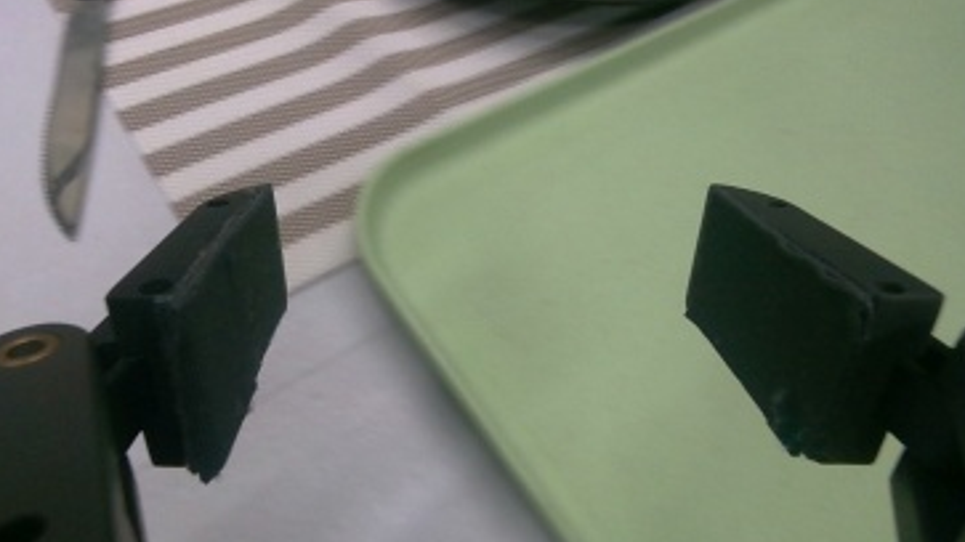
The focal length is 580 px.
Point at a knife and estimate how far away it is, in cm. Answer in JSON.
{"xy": [70, 128], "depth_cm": 19.3}
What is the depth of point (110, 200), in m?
0.181
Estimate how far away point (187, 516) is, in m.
0.141
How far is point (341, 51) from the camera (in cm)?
22.3
